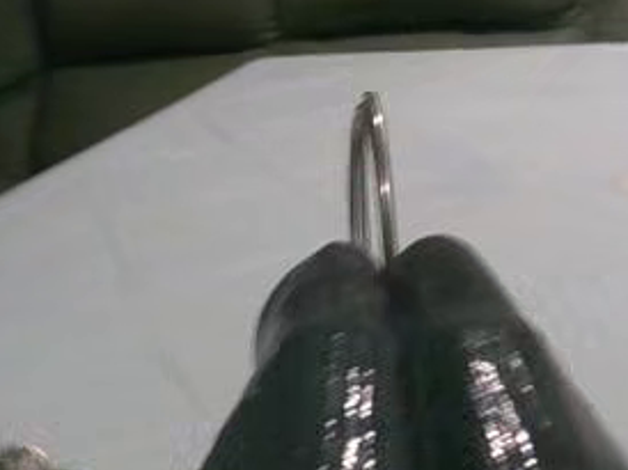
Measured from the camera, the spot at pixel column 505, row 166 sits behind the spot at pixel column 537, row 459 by 45.8 cm.
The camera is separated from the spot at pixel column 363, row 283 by 8.7 cm.
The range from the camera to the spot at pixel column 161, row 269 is 43.0 cm.
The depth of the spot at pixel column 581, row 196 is 46.8 cm.
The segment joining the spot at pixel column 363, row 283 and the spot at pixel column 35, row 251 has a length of 40.8 cm.
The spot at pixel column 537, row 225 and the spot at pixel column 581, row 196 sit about 4.5 cm from each other.
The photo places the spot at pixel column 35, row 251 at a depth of 46.9 cm.
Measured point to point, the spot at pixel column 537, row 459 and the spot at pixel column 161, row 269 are 37.7 cm apart.
